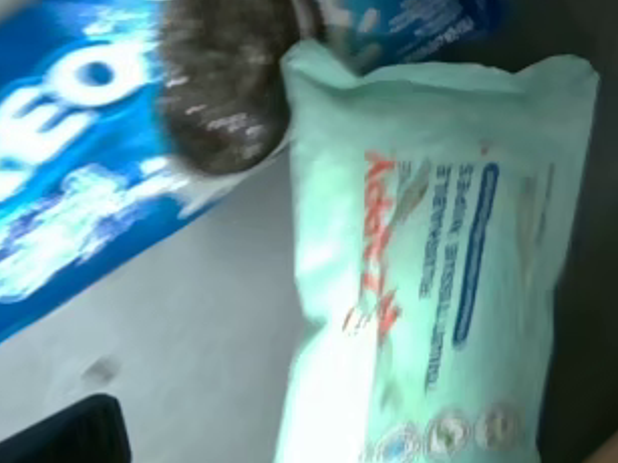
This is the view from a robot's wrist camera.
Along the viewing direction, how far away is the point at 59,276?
Approx. 0.16 metres.
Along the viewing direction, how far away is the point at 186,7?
Approx. 0.15 metres.
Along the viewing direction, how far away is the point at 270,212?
Approx. 0.18 metres.
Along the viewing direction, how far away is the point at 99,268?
Approx. 0.16 metres.
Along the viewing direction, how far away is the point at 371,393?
Approx. 0.17 metres.
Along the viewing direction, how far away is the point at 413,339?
Approx. 0.16 metres.
